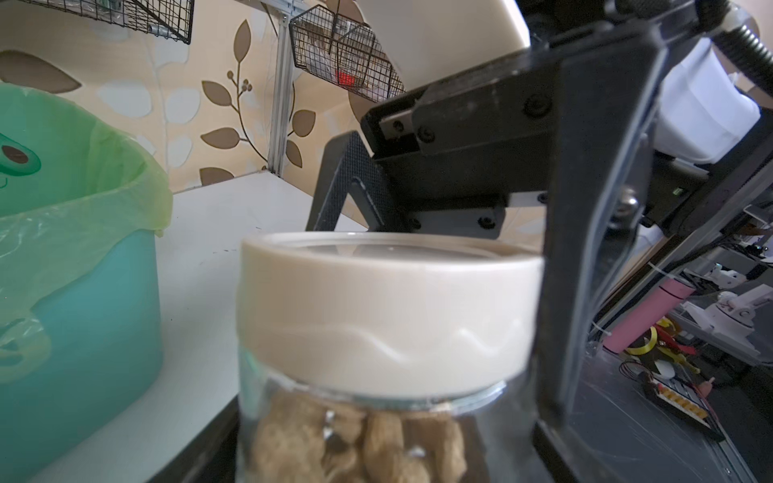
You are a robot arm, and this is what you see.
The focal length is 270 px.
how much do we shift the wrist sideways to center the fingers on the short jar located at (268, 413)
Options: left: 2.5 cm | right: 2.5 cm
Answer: left: 2.5 cm
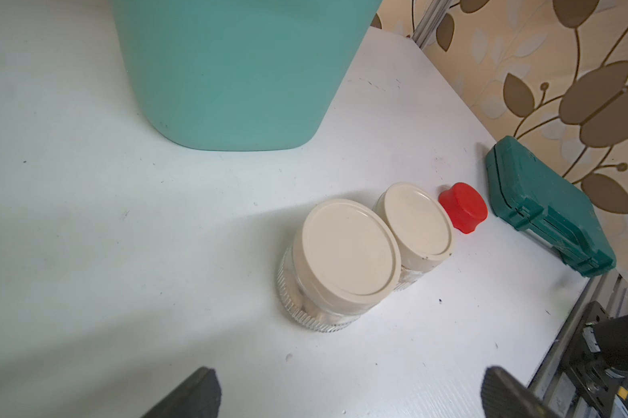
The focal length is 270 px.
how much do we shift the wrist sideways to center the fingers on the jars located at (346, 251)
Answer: Left: 0.3 cm.
